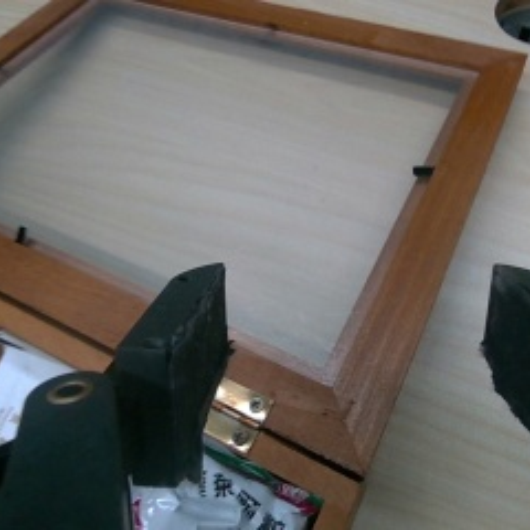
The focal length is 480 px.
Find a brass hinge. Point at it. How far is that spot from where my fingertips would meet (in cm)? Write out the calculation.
Where the fingertips would meet: at (352, 292), depth ≈ 11.2 cm
Brass hinge: at (241, 405), depth ≈ 13.3 cm
Forward = object depth - fingertip depth = 13.3 - 11.2 = 2.1 cm
Right of the fingertips ≈ -2.9 cm
Down from the fingertips ≈ 3.3 cm
Distance = √(forward² + right² + down²) = √(2.1² + (-2.9)² + 3.3²) = 4.9 cm
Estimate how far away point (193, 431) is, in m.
0.075
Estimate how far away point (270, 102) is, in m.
0.245
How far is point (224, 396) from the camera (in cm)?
13.5
